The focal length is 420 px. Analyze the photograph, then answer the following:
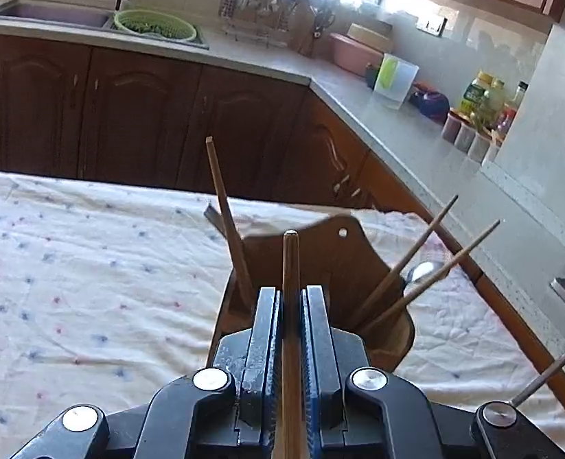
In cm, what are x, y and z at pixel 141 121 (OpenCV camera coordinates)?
(-44.9, -33.6, 125.8)

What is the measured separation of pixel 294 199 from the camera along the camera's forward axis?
53.20 inches

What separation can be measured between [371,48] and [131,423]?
1.730 metres

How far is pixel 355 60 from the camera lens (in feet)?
5.215

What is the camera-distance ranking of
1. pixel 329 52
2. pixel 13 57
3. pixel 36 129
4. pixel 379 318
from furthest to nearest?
pixel 329 52 → pixel 36 129 → pixel 13 57 → pixel 379 318

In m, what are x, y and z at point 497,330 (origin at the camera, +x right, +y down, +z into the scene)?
(0.314, 0.154, 0.557)

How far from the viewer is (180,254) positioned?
504 millimetres

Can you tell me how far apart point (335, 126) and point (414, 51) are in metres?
0.810

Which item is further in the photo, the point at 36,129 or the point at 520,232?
the point at 36,129

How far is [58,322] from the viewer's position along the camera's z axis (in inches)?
14.20

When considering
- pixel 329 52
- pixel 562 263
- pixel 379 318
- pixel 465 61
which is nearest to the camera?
pixel 379 318

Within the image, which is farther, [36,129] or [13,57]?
[36,129]

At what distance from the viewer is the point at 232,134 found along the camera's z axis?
1.371m

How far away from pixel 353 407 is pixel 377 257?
0.266m

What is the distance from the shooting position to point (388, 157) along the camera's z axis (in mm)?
912

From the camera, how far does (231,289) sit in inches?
11.43

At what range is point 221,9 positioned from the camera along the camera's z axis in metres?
1.437

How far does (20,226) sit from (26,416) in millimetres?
253

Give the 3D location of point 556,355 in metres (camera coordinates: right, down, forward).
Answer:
(0.384, 0.188, 0.491)

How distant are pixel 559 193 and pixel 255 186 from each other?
3.332 feet

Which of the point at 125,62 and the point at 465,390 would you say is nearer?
the point at 465,390

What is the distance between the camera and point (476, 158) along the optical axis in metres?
1.095

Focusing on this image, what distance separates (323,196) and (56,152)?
0.866 metres
